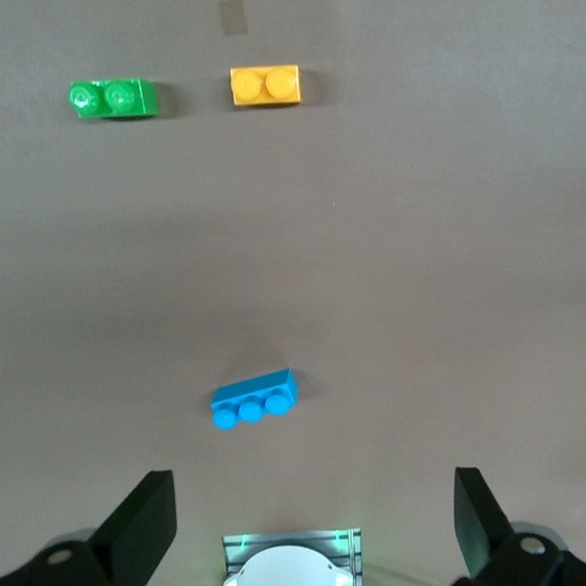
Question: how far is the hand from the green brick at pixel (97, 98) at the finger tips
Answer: 16.5 in

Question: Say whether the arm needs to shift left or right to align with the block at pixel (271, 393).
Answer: left

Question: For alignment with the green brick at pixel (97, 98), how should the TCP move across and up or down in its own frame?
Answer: 8.6 in left, 8.7 in up

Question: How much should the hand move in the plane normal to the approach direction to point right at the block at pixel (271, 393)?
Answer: 3.1 in left, 3.3 in down

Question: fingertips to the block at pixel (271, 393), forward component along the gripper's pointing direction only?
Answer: 15.1 in

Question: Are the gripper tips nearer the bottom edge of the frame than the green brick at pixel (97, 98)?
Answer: yes

